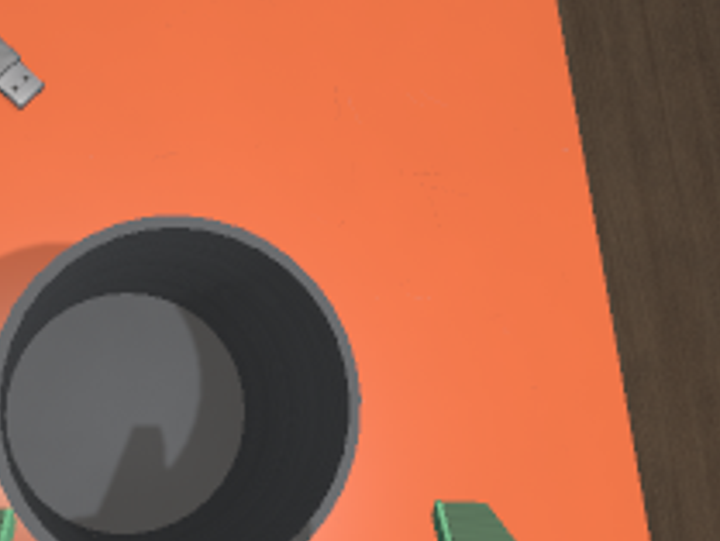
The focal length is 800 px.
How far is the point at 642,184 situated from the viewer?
121.9 cm

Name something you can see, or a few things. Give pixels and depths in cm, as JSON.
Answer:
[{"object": "mug", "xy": [167, 422], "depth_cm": 26.5}]

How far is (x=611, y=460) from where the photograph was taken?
34.0 centimetres

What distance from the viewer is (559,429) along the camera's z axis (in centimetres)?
33.3

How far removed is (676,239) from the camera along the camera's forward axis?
4.019 ft

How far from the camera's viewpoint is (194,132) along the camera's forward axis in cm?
29.4

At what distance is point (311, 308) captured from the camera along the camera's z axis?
199 millimetres

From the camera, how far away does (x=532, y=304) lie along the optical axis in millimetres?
339

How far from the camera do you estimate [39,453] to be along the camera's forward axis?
0.806 feet
